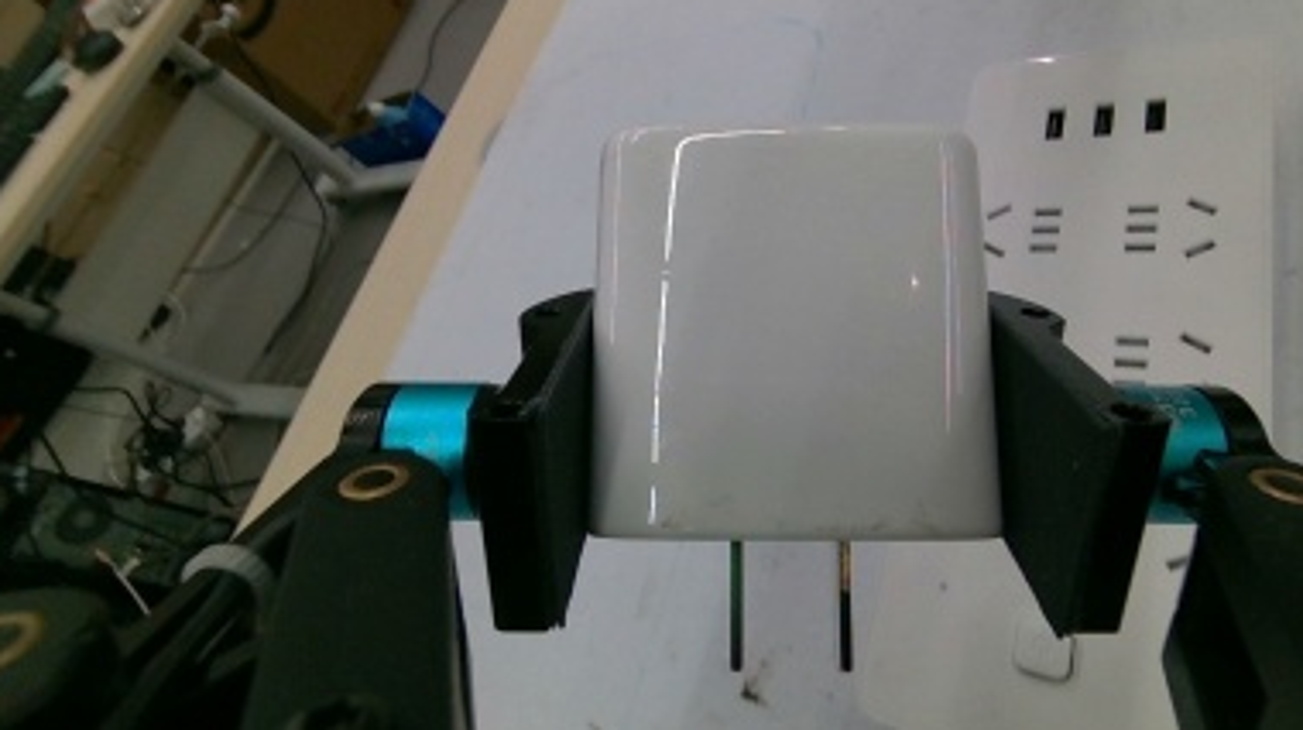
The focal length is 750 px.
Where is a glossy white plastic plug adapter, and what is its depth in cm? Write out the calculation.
Location: (793, 395)
Edges: (795, 131), (795, 536)
Span in pixels = 536 − 131 = 405 px
Actual span ≈ 4.8 cm
Depth = focal length × actual span / span in pixels = 750 × 4.8 / 405 = 8.9 cm
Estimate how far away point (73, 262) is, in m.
1.861
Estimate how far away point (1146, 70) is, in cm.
23.2
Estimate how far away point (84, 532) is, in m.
1.623
